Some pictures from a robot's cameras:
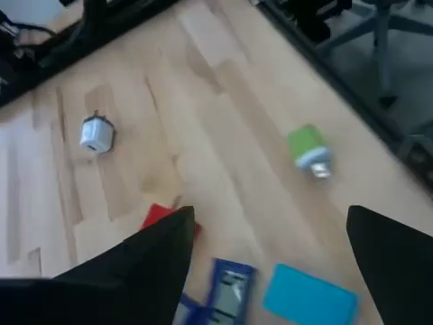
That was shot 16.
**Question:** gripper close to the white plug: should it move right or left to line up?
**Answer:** left

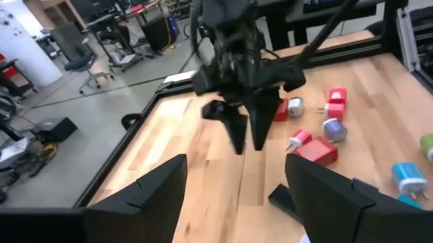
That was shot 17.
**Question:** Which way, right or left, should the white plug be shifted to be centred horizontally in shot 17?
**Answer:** left

